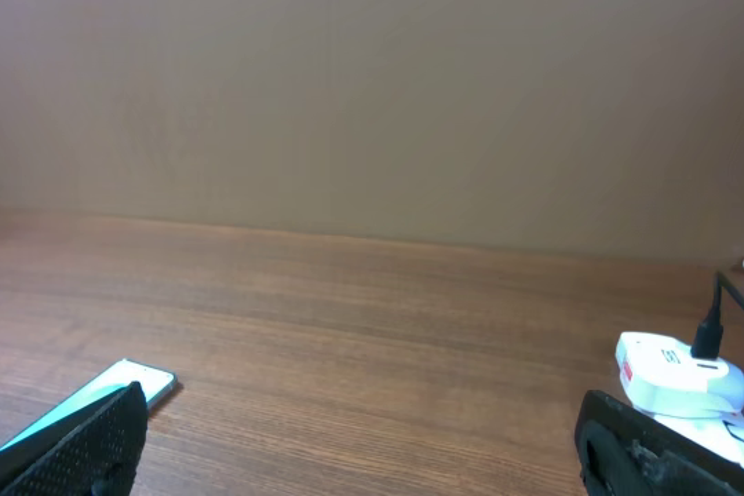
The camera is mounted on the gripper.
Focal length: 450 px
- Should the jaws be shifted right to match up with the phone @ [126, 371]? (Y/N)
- N.
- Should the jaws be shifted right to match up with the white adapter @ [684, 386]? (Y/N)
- Y.
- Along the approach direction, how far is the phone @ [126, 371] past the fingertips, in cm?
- 23.1 cm.
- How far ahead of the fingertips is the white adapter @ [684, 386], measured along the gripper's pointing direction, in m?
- 0.156 m.
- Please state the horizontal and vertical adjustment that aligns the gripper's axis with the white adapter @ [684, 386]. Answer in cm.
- Right: 21.0 cm, then down: 13.3 cm.
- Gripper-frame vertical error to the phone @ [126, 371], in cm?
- Down: 18.6 cm.
